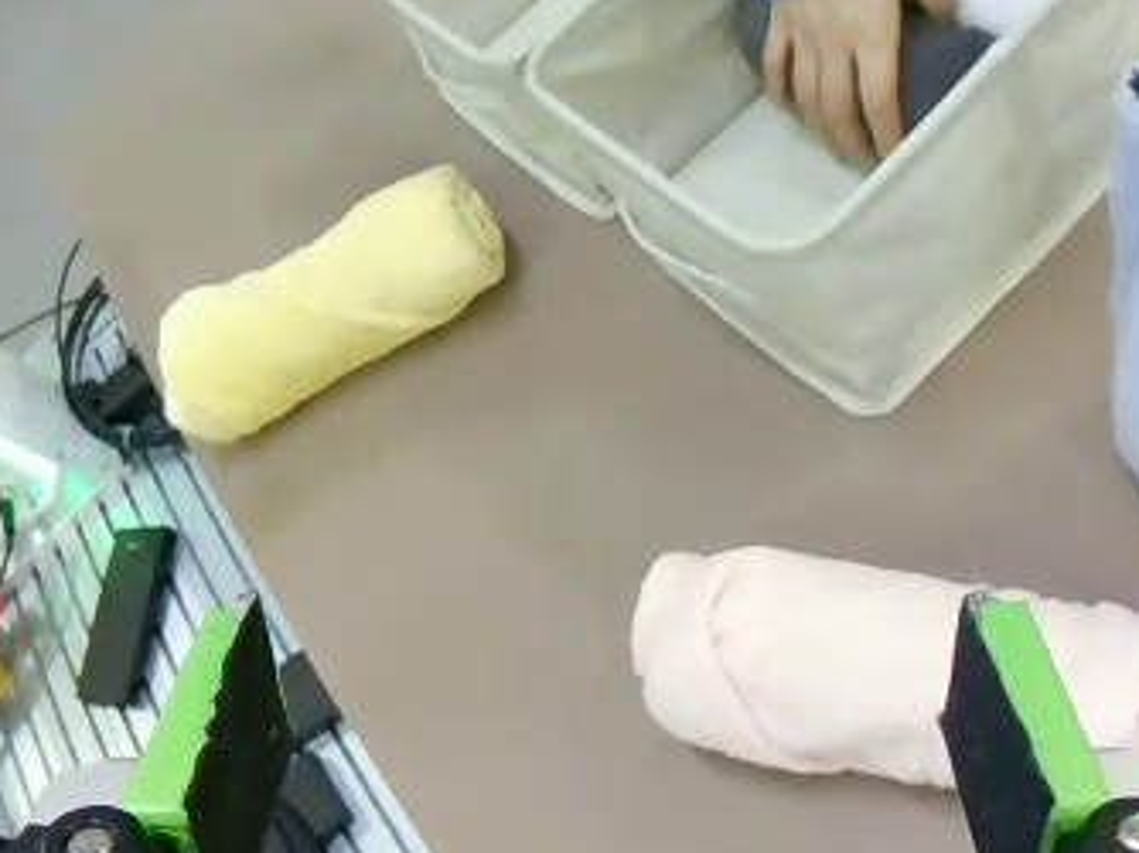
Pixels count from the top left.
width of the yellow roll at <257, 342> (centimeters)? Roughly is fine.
8 centimeters.
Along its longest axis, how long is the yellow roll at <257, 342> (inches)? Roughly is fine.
9 inches.
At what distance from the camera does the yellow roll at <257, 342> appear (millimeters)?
719 millimeters.
